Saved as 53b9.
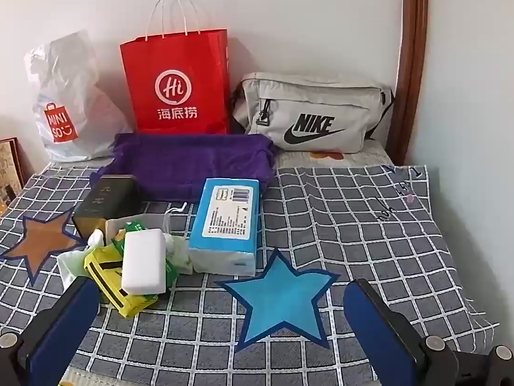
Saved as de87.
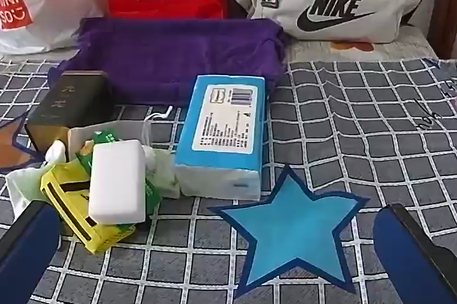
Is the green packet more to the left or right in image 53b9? Left
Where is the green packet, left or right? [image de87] Left
